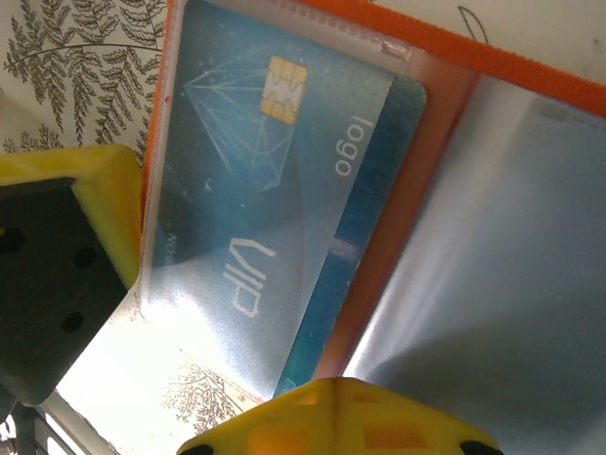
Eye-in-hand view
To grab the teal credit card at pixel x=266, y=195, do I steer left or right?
Left
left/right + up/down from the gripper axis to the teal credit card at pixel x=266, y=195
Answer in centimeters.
1 cm left / 4 cm up
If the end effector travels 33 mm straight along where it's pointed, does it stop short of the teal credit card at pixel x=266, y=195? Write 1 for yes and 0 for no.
0
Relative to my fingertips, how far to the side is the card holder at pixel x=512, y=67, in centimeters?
3 cm right
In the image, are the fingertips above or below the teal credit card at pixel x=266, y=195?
Below
